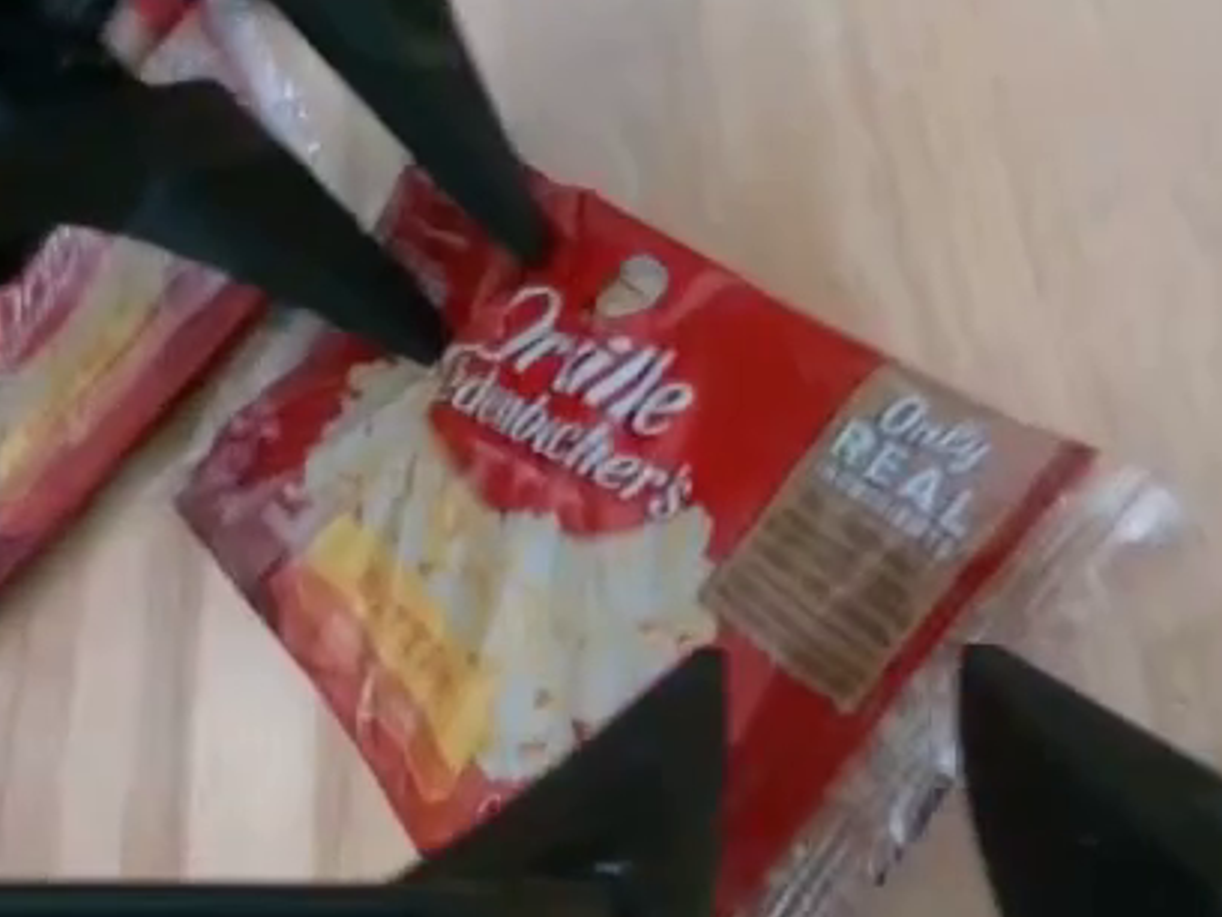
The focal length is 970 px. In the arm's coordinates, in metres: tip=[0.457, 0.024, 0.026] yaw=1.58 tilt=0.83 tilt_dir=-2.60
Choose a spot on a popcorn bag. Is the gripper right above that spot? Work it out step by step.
Popcorn bag: pixel (663, 477)
Going straight down, the gripper lands at: (892, 700)
Error right in the picture: about -0.033 m
Error up in the picture: about 0.034 m
Picture right, in the arm's axes = (cos(yaw), sin(yaw)) = (cos(1.58), sin(1.58)) = (-0.009, 1.000)
Picture up, in the arm's axes = (-sin(yaw), cos(yaw)) = (-1.000, -0.009)
Move = error right * picture right + error up * picture up = -0.033 * (-0.009, 1.000) + 0.034 * (-1.000, -0.009) = (-0.034, -0.033) m
New position = tip + move = (0.457, 0.024) + (-0.034, -0.033) = (0.423, -0.009) m
Distance to move = sqrt((-0.034)^2 + (-0.033)^2) = 0.047 m
Lined up (within 0.02 m)? 0.047 >= 0.02, so no
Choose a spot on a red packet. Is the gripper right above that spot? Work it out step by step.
Red packet: pixel (31, 382)
Going straight down, the gripper lands at: (892, 700)
Error right in the picture: about -0.226 m
Error up in the picture: about 0.096 m
Picture right, in the arm's axes = (cos(yaw), sin(yaw)) = (cos(1.58), sin(1.58)) = (-0.009, 1.000)
Picture up, in the arm's axes = (-sin(yaw), cos(yaw)) = (-1.000, -0.009)
Move = error right * picture right + error up * picture up = -0.226 * (-0.009, 1.000) + 0.096 * (-1.000, -0.009) = (-0.094, -0.227) m
New position = tip + move = (0.457, 0.024) + (-0.094, -0.227) = (0.363, -0.203) m
Distance to move = sqrt((-0.094)^2 + (-0.227)^2) = 0.246 m
Lined up (within 0.02 m)? 0.246 >= 0.02, so no
